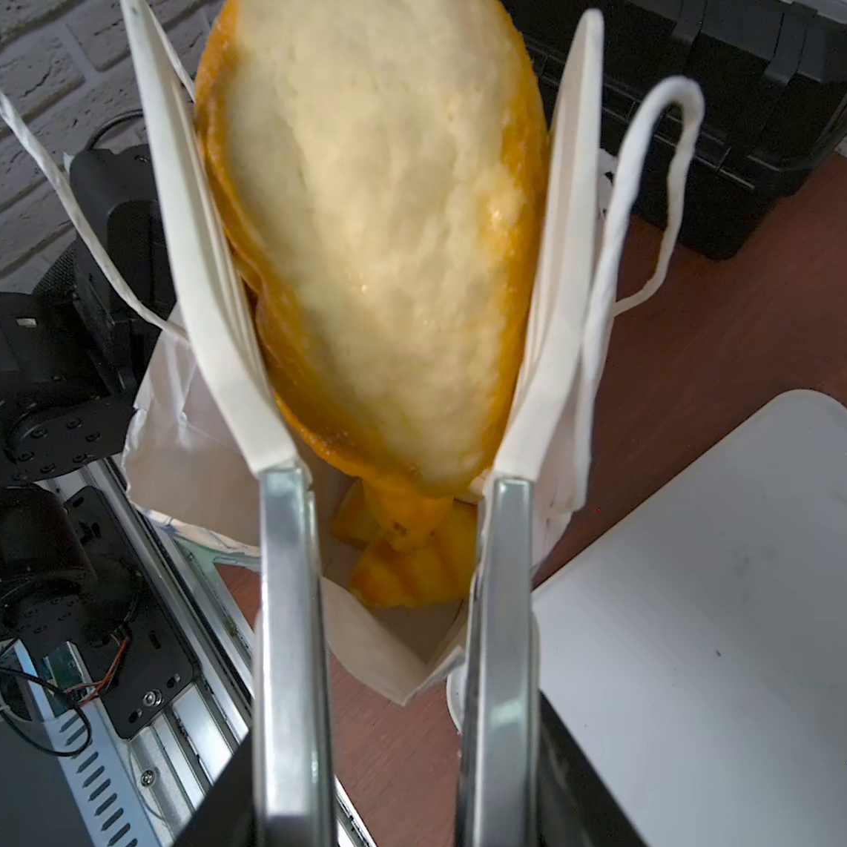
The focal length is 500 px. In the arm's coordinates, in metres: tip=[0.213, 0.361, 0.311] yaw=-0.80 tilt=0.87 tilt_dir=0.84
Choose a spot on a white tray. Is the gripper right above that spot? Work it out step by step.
White tray: pixel (842, 702)
Spot straight below the gripper: (448, 681)
Error right in the image: about 0.265 m
Error up in the image: about -0.010 m
Image right, in the arm's axes = (cos(yaw), sin(yaw)) = (cos(-0.80), sin(-0.80)) = (0.697, -0.717)
Image up, in the arm's axes = (-sin(yaw), cos(yaw)) = (0.717, 0.697)
Move = error right * image right + error up * image up = 0.265 * (0.697, -0.717) + (-0.010) * (0.717, 0.697) = (0.178, -0.197) m
Target = tip + move = (0.213, 0.361) + (0.178, -0.197) = (0.391, 0.164) m
Distance to move = sqrt(0.178^2 + (-0.197)^2) = 0.266 m
Lined up (within 0.02 m)? 0.266 >= 0.02, so no
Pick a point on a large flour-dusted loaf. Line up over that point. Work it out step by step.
Large flour-dusted loaf: pixel (372, 137)
Spot straight below the gripper: (448, 681)
Error right in the image: about -0.004 m
Error up in the image: about 0.096 m
Image right, in the arm's axes = (cos(yaw), sin(yaw)) = (cos(-0.80), sin(-0.80)) = (0.697, -0.717)
Image up, in the arm's axes = (-sin(yaw), cos(yaw)) = (0.717, 0.697)
Move = error right * image right + error up * image up = -0.004 * (0.697, -0.717) + 0.096 * (0.717, 0.697) = (0.066, 0.070) m
Target = tip + move = (0.213, 0.361) + (0.066, 0.070) = (0.279, 0.431) m
Distance to move = sqrt(0.066^2 + 0.070^2) = 0.096 m
Lined up before the move (within 0.02 m)? 0.096 >= 0.02, so no
